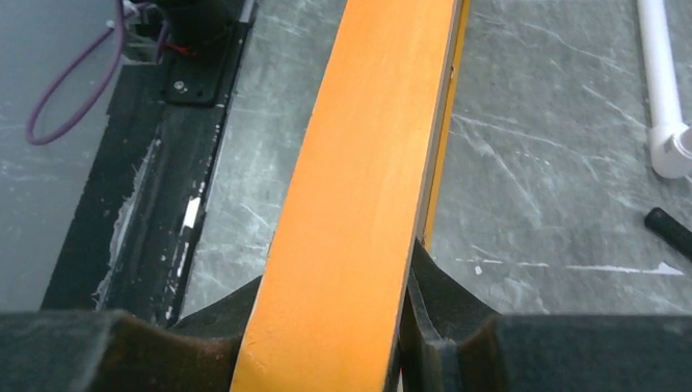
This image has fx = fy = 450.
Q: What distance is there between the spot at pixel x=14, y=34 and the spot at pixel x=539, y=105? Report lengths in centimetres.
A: around 60.7 cm
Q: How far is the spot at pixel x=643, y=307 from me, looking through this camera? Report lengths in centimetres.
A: around 36.0 cm
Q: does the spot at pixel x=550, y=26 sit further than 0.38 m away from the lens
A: yes
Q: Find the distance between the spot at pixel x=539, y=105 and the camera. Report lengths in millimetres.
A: around 444 mm
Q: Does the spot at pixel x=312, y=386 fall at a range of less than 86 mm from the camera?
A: yes
